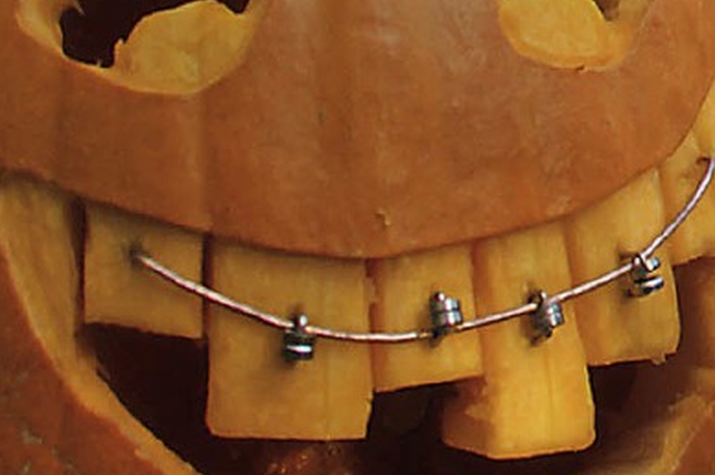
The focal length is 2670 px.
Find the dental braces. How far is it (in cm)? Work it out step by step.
Position in the image: (450, 308)
Edge pixels: (135, 264), (660, 275)
Size in the image = √((660 − 135)² + (275 − 264)²) = 525 px
Real size ≈ 30.9 cm
Distance from the camera = focal length × real size / size in the image = 2670 × 30.9 / 525 = 157.1 cm
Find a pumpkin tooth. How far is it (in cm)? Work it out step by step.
Position in the image: (520, 363)
Edge pixels: (518, 455), (526, 231)
Size in the image = √((526 − 518)² + (455 − 231)²) = 224 px
Real size ≈ 13.4 cm
Distance from the camera = focal length × real size / size in the image = 2670 × 13.4 / 224 = 159.7 cm
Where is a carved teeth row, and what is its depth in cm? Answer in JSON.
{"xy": [398, 297], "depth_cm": 156.4}
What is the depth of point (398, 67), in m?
1.571
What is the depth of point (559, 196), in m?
1.586
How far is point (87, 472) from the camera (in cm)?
155.4
